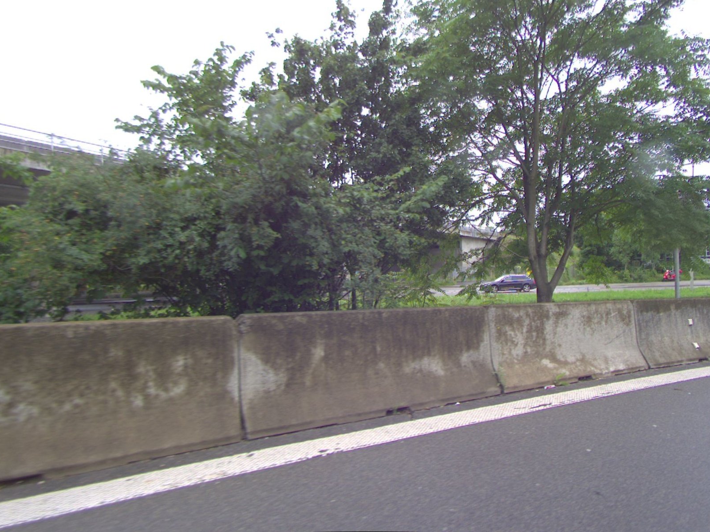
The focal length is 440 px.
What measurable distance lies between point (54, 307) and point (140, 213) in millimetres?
1646

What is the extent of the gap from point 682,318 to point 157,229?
8.61 m

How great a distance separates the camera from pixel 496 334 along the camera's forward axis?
5.28 metres

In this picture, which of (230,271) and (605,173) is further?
(605,173)

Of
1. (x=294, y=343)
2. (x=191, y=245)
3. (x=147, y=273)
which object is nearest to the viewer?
(x=294, y=343)

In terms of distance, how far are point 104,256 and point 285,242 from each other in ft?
7.49

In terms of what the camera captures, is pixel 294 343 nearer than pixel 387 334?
Yes

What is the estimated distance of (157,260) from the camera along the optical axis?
19.5 ft

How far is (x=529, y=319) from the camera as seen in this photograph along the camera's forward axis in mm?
5624

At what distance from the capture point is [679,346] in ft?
23.1

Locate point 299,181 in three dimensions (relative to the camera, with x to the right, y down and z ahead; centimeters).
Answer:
(-73, -108, 581)

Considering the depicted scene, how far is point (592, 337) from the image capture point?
6.16m

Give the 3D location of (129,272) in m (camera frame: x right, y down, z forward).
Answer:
(-2.77, 0.08, 5.47)

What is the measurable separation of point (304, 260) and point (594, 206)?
8.94 metres

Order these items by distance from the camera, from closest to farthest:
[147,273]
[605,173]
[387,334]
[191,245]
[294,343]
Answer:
[294,343] < [387,334] < [191,245] < [147,273] < [605,173]

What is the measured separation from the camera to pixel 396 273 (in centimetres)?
1569

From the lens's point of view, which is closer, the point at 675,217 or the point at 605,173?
the point at 675,217

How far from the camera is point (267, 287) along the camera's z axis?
6373 millimetres

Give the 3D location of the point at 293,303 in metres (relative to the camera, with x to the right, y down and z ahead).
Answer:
(-1.03, 0.60, 7.26)

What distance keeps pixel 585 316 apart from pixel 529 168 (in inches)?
208

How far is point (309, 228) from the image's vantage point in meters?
5.68

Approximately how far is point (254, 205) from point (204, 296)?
6.39 ft

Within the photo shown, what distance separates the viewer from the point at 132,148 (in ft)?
21.9
